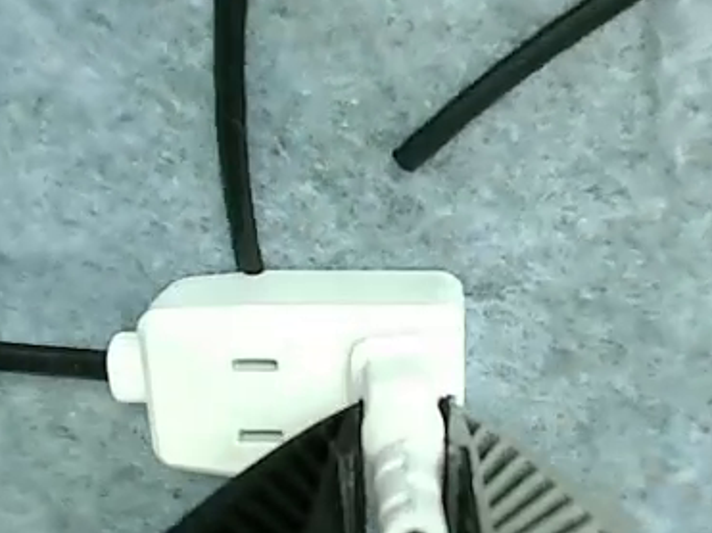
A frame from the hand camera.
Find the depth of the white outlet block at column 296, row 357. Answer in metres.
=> I'd estimate 0.14 m.
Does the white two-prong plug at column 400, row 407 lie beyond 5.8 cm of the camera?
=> yes
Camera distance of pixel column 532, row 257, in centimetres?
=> It's roughly 14 cm from the lens.
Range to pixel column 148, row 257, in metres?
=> Around 0.15 m.
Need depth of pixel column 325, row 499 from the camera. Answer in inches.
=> The depth is 4 in.
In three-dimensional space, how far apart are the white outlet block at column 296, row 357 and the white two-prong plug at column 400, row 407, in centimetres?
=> Looks like 2 cm.
